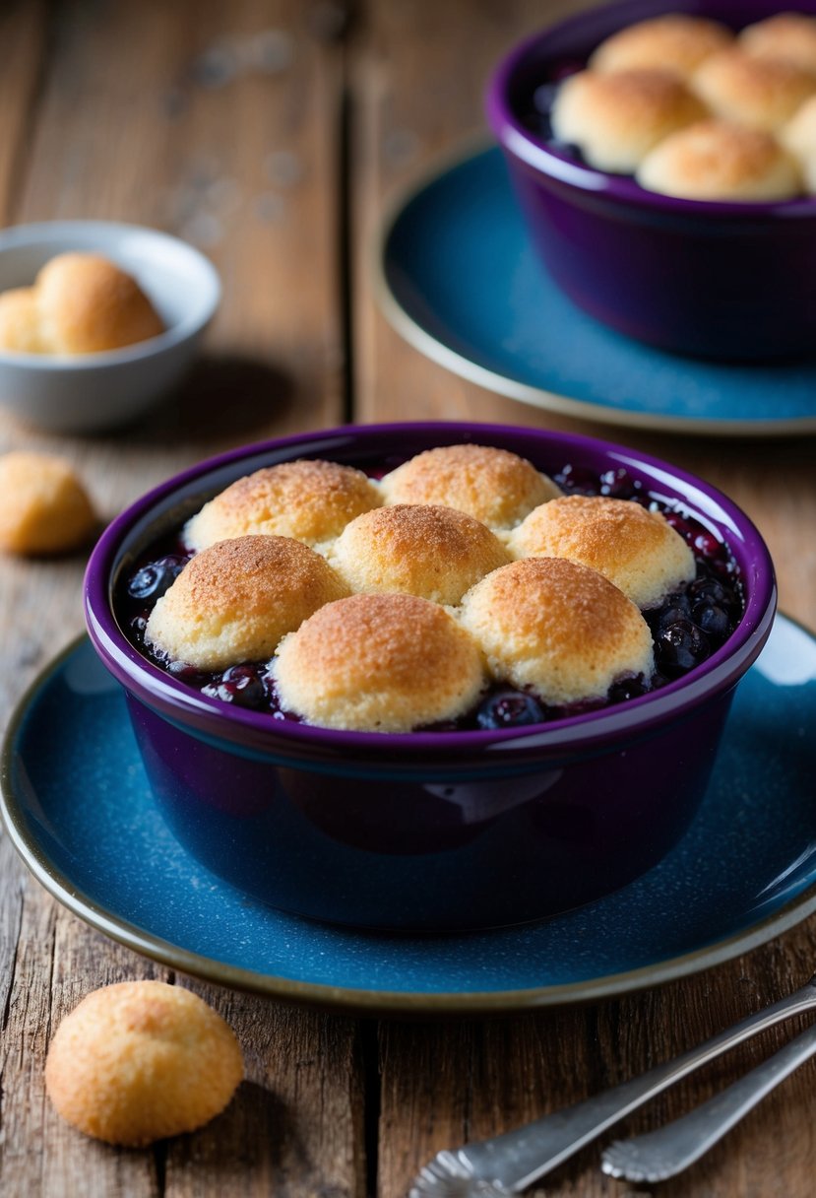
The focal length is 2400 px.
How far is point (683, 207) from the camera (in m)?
0.67
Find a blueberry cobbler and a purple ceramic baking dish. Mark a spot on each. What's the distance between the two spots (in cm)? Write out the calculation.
Blueberry cobbler: pixel (431, 592), depth ≈ 51.5 cm
Purple ceramic baking dish: pixel (429, 782), depth ≈ 47.1 cm
Offset in the image plane ≈ 3.8 cm
Depth offset = 51.5 - 47.1 = 4.4 cm
Distance = √(offset in the image plane² + depth offset²) = √(3.8² + 4.4²) = 5.8 cm
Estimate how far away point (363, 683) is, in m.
0.48
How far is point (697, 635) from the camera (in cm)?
50.4
